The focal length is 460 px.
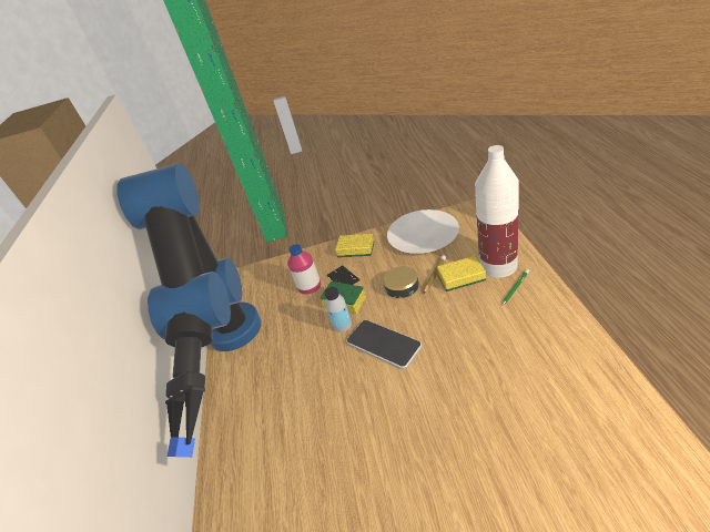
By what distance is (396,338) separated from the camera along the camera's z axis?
3.285 feet

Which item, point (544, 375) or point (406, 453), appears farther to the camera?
point (544, 375)

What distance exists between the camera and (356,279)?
3.892 ft

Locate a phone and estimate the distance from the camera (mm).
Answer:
[384,344], 997 mm

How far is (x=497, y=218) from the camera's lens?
0.977m

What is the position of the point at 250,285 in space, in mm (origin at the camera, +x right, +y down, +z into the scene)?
(-287, 53, 1264)

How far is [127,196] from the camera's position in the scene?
848 millimetres

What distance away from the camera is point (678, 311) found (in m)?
1.730

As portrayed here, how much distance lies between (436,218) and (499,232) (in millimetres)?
314

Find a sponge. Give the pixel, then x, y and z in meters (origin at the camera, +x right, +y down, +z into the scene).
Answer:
[462,273], at (0.250, 0.017, 1.079)

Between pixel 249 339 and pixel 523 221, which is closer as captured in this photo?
pixel 249 339

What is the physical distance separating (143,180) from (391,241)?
0.636 metres

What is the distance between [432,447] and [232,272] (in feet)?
1.852

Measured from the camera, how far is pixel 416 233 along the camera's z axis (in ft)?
4.183

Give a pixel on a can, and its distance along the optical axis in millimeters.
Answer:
[401, 282], 1094 millimeters

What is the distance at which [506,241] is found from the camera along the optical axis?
1.015 meters

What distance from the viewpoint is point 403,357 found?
95.9cm

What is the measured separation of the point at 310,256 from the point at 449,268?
0.342 m

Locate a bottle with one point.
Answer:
(337,310)

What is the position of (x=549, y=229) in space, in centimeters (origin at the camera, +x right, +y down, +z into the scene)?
(94.0, -17.4, 223.1)
